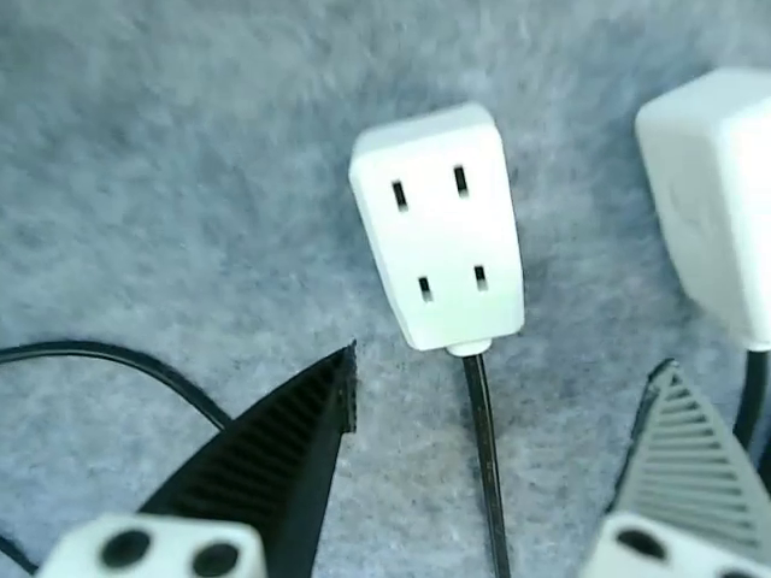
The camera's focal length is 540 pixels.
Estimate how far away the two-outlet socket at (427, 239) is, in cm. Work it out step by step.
True span ≈ 2.6 cm
Opposite edges: (373, 253), (513, 217)
Span in pixels = √((513 − 373)² + (253 − 217)²) = 145 px
Depth = focal length × true span / span in pixels = 540 × 2.6 / 145 = 9.7 cm
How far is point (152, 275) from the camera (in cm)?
13.7
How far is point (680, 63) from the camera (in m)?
0.102
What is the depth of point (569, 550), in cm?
18.1
